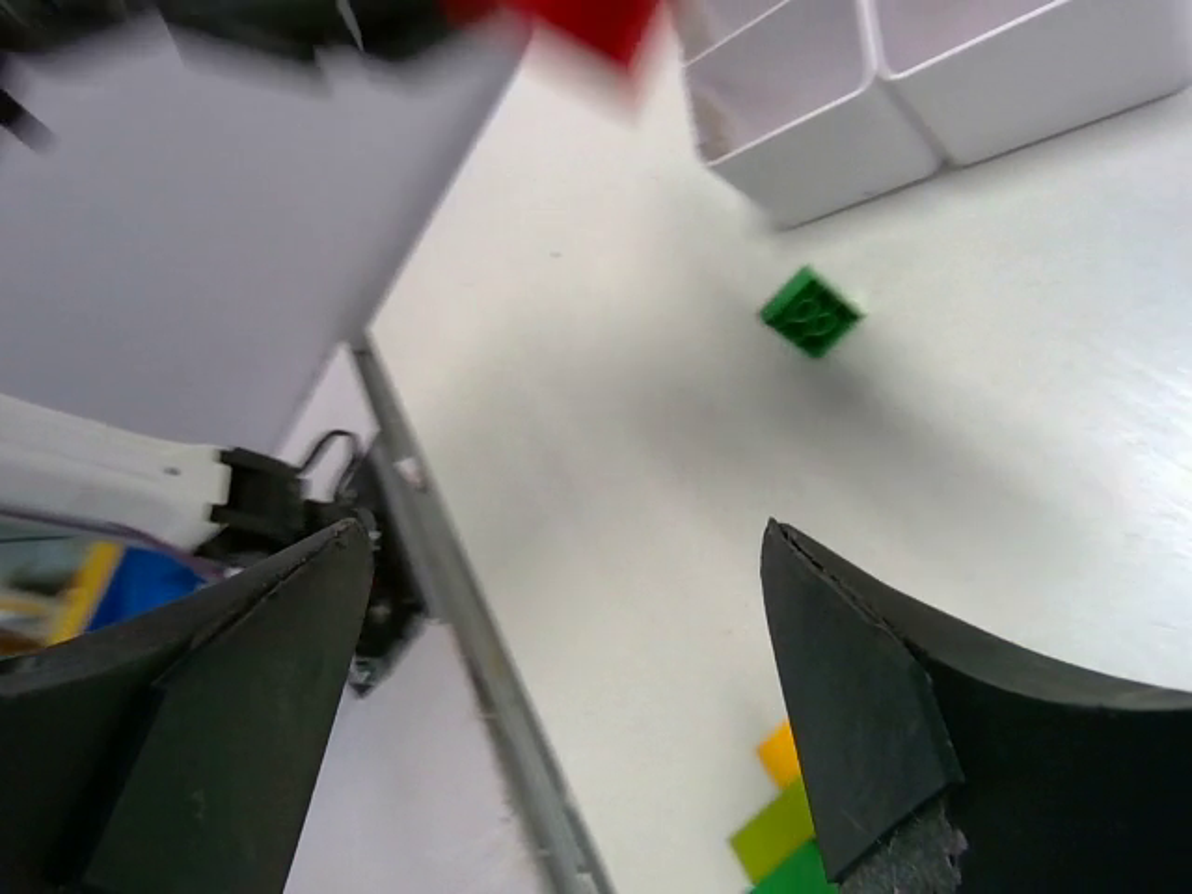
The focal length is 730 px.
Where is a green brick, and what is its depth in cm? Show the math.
Pixel: (809, 311)
Edge pixels: (786, 338), (834, 290)
Span in the image = √((834 − 786)² + (338 − 290)²) = 68 px
Actual span ≈ 3.0 cm
Distance = focal length × actual span ÷ span in the image = 730 × 3.0 ÷ 68 = 32.2 cm
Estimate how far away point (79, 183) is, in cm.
65.8
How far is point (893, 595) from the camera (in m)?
0.107
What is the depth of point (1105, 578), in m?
0.254
